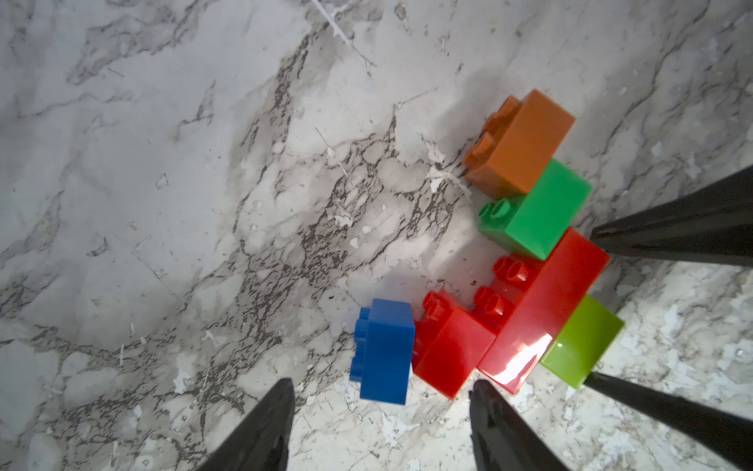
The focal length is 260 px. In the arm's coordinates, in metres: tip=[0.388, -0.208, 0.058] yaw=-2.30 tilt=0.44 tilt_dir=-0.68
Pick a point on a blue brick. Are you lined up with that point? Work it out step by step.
Blue brick: pixel (385, 327)
Where the gripper would land: (380, 378)
Error right in the image ≈ 0.002 m
Error up in the image ≈ 0.019 m
Image right, in the arm's axes = (cos(yaw), sin(yaw)) = (cos(-2.30), sin(-2.30)) = (-0.666, -0.746)
Image up, in the arm's axes = (-sin(yaw), cos(yaw)) = (0.746, -0.666)
Move = error right · image right + error up · image up = 0.002 · (-0.666, -0.746) + 0.019 · (0.746, -0.666) = (0.013, -0.014) m
Target = tip + move = (0.388, -0.208) + (0.013, -0.014) = (0.401, -0.222) m
Length of the move = √(0.013² + (-0.014)²) = 0.019 m
Lined up (within 0.02 m)? 0.019 < 0.02, so yes
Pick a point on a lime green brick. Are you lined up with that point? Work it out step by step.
Lime green brick: pixel (592, 327)
Where the gripper would land: (380, 378)
Error right in the image ≈ 0.086 m
Error up in the image ≈ 0.016 m
Image right, in the arm's axes = (cos(yaw), sin(yaw)) = (cos(-2.30), sin(-2.30)) = (-0.666, -0.746)
Image up, in the arm's axes = (-sin(yaw), cos(yaw)) = (0.746, -0.666)
Move = error right · image right + error up · image up = 0.086 · (-0.666, -0.746) + 0.016 · (0.746, -0.666) = (-0.045, -0.075) m
Target = tip + move = (0.388, -0.208) + (-0.045, -0.075) = (0.343, -0.283) m
Length of the move = √((-0.045)² + (-0.075)²) = 0.087 m
Lined up (within 0.02 m)? 0.087 ≥ 0.02, so no
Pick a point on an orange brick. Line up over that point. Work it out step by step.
Orange brick: pixel (511, 154)
Where the gripper would land: (380, 378)
Error right in the image ≈ 0.049 m
Error up in the image ≈ 0.080 m
Image right, in the arm's axes = (cos(yaw), sin(yaw)) = (cos(-2.30), sin(-2.30)) = (-0.666, -0.746)
Image up, in the arm's axes = (-sin(yaw), cos(yaw)) = (0.746, -0.666)
Move = error right · image right + error up · image up = 0.049 · (-0.666, -0.746) + 0.080 · (0.746, -0.666) = (0.027, -0.090) m
Target = tip + move = (0.388, -0.208) + (0.027, -0.090) = (0.415, -0.298) m
Length of the move = √(0.027² + (-0.090)²) = 0.094 m
Lined up before the move (within 0.02 m)? 0.094 ≥ 0.02, so no
